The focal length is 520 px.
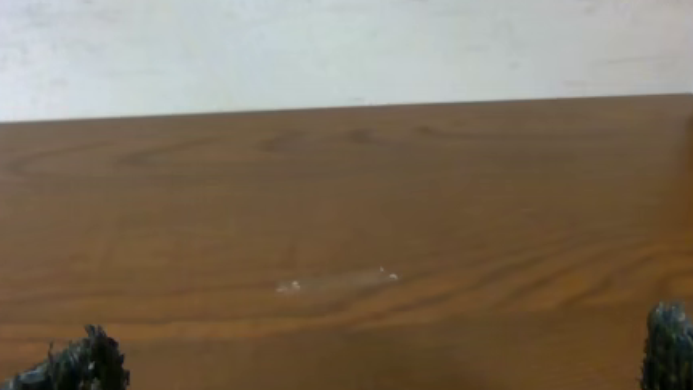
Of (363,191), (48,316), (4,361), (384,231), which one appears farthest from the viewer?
(363,191)

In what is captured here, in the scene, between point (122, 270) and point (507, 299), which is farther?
point (122, 270)

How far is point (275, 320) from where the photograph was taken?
1.086ft

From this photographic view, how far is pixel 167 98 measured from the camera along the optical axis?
59.1 cm

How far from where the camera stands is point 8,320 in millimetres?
335

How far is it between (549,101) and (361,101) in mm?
233

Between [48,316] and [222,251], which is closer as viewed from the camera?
[48,316]

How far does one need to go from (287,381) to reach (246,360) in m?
0.029

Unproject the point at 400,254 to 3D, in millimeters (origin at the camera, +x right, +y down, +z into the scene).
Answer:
(40, 44, 384)

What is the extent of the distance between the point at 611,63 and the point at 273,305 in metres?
0.524

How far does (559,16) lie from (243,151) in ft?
1.279

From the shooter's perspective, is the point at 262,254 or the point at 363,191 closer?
the point at 262,254

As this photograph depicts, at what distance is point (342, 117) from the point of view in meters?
0.589

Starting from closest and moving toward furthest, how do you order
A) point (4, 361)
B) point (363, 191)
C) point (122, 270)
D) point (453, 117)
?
point (4, 361) < point (122, 270) < point (363, 191) < point (453, 117)

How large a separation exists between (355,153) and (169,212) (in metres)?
0.184

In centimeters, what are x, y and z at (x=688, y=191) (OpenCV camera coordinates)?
(31.2, -0.3, 45.5)

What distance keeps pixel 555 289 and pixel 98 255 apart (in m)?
0.326

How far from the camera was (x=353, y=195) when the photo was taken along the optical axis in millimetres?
454

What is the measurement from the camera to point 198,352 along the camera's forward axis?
31.0 cm

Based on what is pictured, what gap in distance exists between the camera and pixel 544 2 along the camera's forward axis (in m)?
0.575

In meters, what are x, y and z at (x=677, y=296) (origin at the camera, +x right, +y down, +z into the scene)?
(0.226, 0.069, 0.342)

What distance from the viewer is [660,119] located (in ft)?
1.928

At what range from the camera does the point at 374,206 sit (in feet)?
1.439
